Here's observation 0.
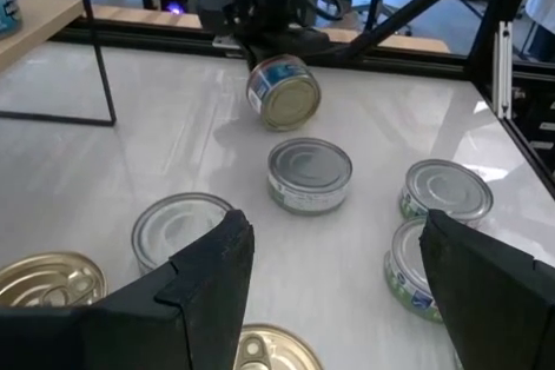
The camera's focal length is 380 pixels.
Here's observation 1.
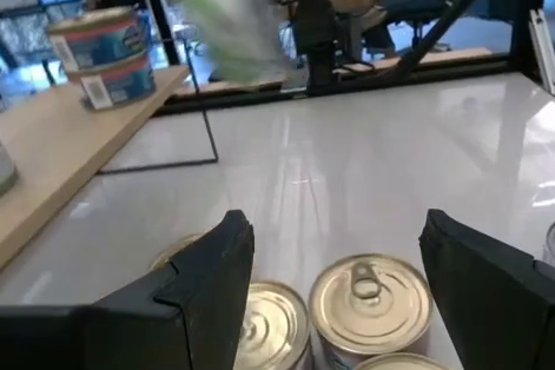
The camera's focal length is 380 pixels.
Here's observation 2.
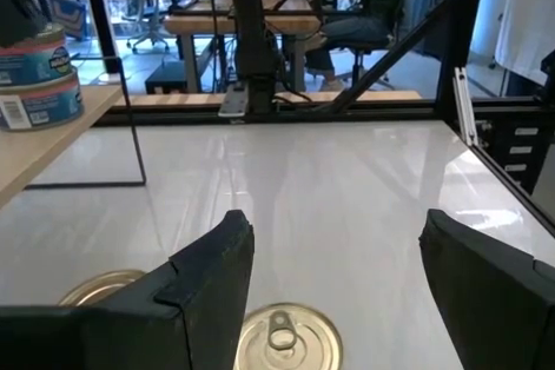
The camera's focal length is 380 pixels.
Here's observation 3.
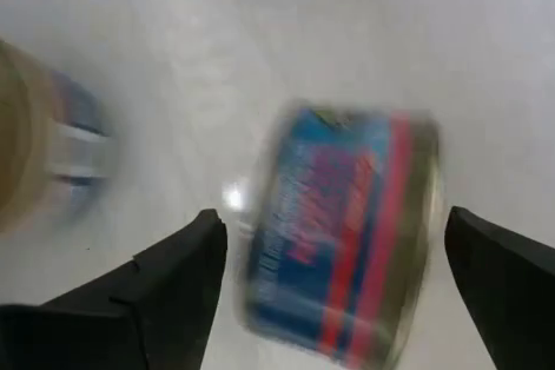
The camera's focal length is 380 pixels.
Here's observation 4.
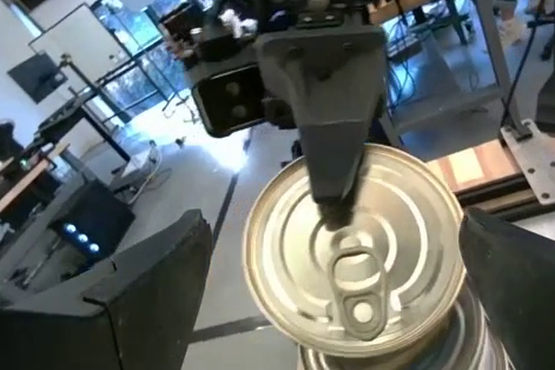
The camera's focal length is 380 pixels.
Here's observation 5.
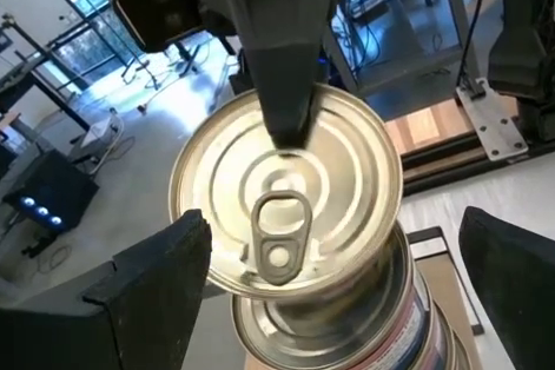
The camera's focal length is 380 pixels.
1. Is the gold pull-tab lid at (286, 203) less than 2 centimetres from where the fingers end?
No
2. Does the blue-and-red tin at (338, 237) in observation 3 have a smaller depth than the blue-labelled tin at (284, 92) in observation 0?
Yes
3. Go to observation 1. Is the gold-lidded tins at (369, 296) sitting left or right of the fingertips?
Right
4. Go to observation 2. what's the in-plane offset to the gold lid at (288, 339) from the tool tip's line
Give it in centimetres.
Left by 2.0 centimetres; down by 16.4 centimetres
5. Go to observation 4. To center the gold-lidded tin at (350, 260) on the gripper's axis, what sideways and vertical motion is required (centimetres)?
Right by 0.8 centimetres; down by 2.5 centimetres
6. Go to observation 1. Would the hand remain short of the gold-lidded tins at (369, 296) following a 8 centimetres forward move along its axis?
Yes
